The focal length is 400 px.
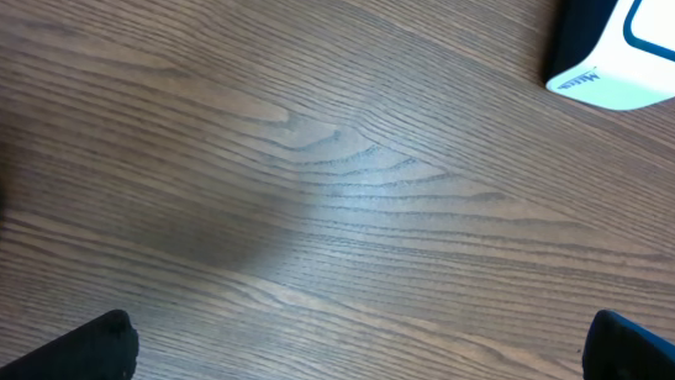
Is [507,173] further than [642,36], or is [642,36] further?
[507,173]

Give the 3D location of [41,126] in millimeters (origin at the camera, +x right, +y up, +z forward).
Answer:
(-193, 41, 260)

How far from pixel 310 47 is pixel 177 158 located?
12.3 centimetres

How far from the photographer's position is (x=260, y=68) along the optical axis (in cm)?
28.5

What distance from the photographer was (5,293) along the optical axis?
0.857 ft

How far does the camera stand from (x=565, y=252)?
0.343 m

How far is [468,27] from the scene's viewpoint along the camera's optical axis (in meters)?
0.313

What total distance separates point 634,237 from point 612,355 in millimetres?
362

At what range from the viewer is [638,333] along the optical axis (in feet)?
0.218

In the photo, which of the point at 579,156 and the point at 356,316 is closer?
the point at 356,316

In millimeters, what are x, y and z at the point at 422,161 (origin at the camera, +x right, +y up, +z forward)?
(66, 22, 312)

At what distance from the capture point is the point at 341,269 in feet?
0.998

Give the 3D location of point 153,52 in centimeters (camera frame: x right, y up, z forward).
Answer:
(-12.4, 9.3, 27.1)

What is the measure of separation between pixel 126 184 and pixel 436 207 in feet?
0.743

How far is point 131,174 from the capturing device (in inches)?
10.71

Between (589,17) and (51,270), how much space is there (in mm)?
416

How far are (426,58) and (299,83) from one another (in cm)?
10.0

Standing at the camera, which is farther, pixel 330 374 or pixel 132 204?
pixel 330 374

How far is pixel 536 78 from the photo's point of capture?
327mm

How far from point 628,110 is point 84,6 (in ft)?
1.417

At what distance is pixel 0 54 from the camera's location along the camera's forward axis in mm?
253
